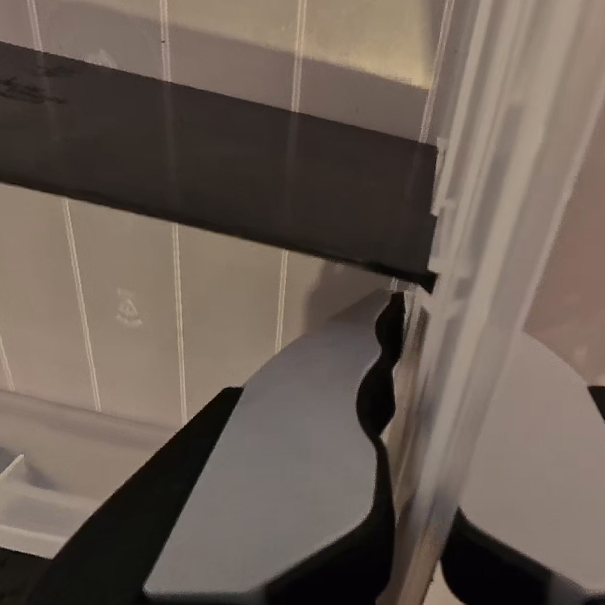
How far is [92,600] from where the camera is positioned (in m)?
0.07

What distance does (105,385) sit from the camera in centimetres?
22.4

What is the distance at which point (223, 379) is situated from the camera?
205 mm

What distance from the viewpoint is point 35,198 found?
0.626 ft

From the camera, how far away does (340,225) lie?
9.0 centimetres

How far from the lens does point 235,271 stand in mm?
181

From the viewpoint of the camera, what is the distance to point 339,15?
0.14 m

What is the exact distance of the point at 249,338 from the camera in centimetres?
19.3
